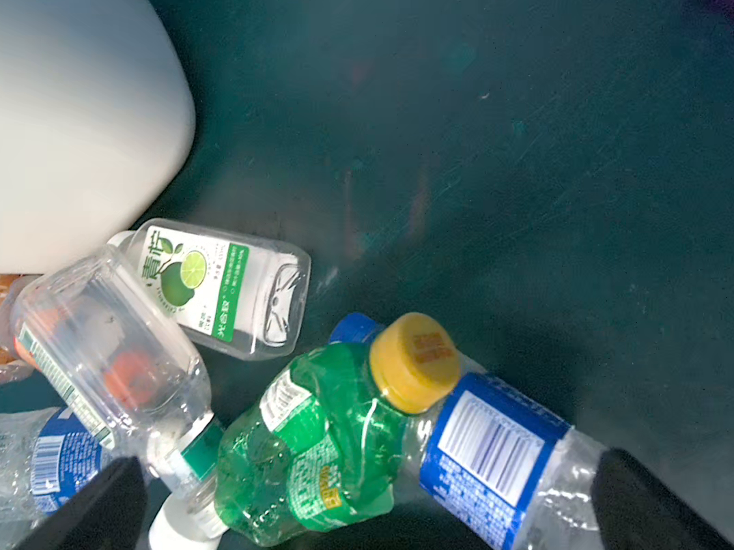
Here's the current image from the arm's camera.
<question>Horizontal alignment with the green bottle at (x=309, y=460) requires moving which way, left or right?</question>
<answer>Left.</answer>
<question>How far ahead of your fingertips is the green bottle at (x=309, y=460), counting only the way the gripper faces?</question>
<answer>Roughly 7.3 centimetres.</answer>
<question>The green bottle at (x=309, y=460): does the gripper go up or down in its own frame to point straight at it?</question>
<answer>Down.</answer>
